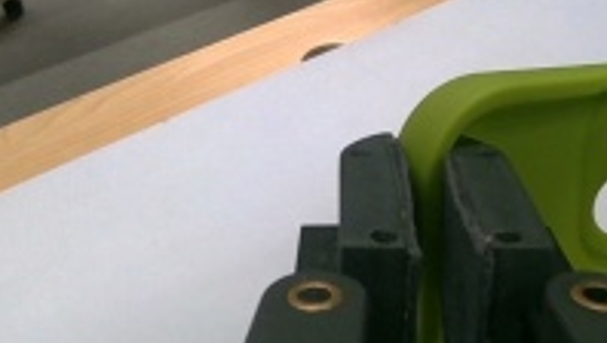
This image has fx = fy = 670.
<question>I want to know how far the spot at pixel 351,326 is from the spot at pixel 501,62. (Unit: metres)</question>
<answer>0.445 metres</answer>
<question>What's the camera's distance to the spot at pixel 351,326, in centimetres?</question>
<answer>6.4 centimetres</answer>
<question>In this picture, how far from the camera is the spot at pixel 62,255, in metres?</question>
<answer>0.377 metres</answer>
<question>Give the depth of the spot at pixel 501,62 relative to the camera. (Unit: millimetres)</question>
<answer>476 millimetres</answer>
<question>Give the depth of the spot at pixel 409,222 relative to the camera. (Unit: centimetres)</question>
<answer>7.7 centimetres</answer>
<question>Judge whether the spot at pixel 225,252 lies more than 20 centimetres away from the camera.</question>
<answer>Yes</answer>
